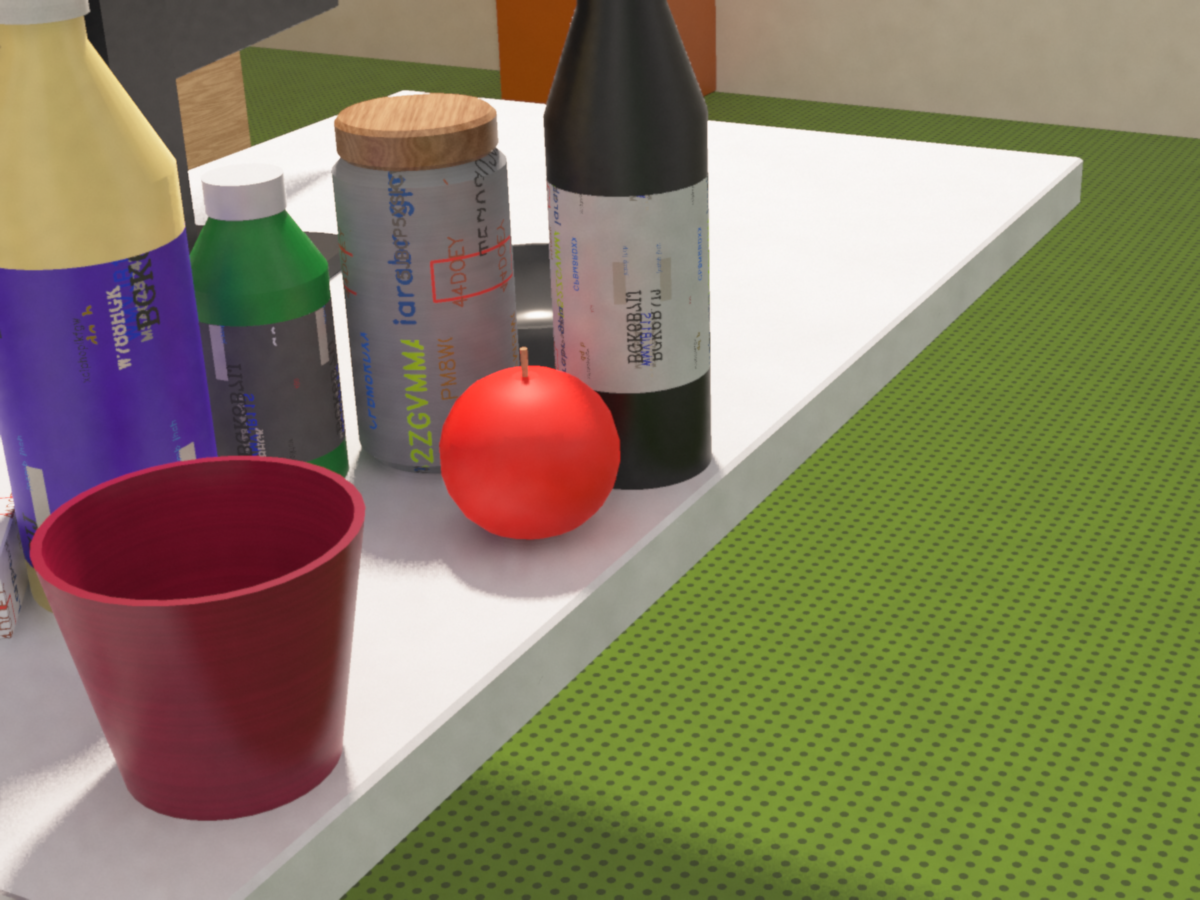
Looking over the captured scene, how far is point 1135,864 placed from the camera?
1.438 metres

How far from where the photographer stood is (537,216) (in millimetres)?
999

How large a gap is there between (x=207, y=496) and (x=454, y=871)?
99.4 cm

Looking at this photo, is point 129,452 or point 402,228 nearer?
point 129,452

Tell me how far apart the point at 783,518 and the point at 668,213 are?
1.421 m

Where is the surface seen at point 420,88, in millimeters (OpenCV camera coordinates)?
(-418, -842, 4109)

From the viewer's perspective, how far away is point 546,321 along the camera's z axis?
2.724 feet

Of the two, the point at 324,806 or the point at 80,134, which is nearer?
the point at 324,806

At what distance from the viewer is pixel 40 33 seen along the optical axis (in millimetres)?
534

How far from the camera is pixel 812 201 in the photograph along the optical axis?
1005 millimetres

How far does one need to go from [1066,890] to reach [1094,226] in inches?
70.22

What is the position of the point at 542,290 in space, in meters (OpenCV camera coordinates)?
(-0.027, -0.076, 0.839)

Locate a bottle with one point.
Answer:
(266, 324)

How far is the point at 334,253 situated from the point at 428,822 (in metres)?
0.741

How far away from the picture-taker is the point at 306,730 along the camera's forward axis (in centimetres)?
48.6

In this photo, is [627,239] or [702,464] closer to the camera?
[627,239]

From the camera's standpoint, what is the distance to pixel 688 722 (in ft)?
5.418

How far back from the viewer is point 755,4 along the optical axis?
12.599 feet
